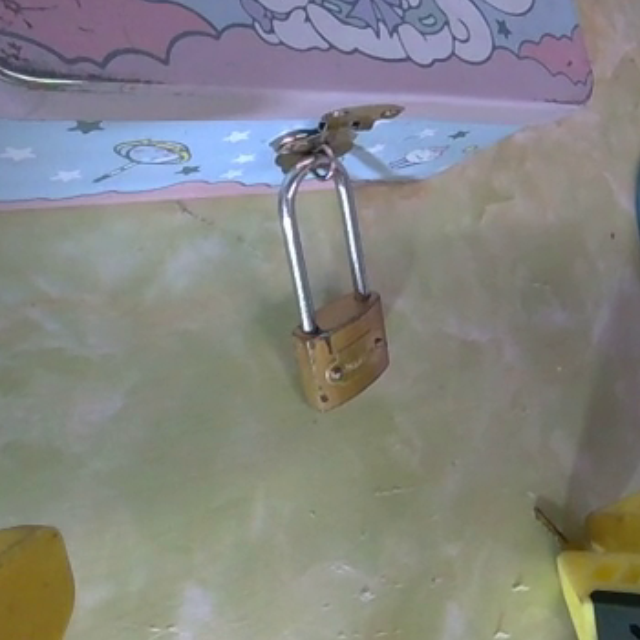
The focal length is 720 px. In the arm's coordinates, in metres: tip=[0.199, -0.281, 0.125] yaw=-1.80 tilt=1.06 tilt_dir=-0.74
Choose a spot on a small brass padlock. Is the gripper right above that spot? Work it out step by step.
Small brass padlock: at (341, 342)
Where the gripper would land: (127, 533)
Offset right in the image ≈ 0.045 m
Offset up in the image ≈ 0.054 m
Image right, in the arm's axes = (cos(yaw), sin(yaw)) = (cos(-1.80), sin(-1.80)) = (-0.227, -0.974)
Image up, in the arm's axes = (-sin(yaw), cos(yaw)) = (0.974, -0.227)
Move = offset right × image right + offset up × image up = 0.045 × (-0.227, -0.974) + 0.054 × (0.974, -0.227) = (0.042, -0.056) m
New position = tip + move = (0.199, -0.281) + (0.042, -0.056) = (0.241, -0.337) m
Length of the move = √(0.042² + (-0.056)²) = 0.070 m
Lined up (within 0.02 m)? 0.070 ≥ 0.02, so no
